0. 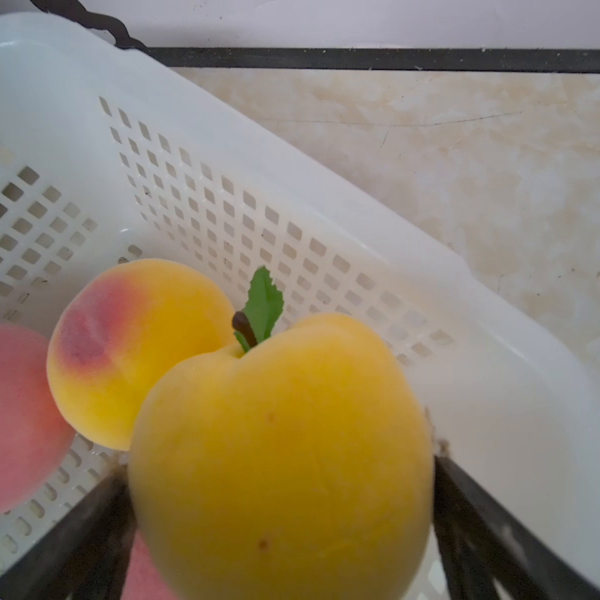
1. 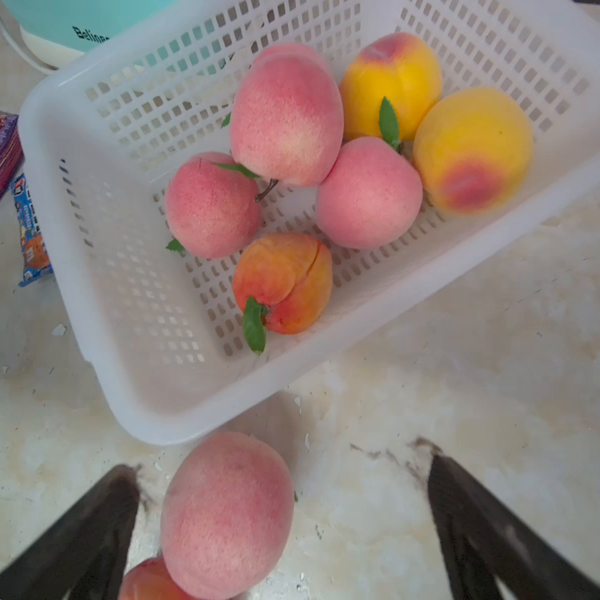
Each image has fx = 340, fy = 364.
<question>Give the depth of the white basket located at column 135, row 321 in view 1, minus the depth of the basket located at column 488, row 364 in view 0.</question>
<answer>0.109 metres</answer>
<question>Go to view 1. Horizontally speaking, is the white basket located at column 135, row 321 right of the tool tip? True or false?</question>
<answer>False</answer>
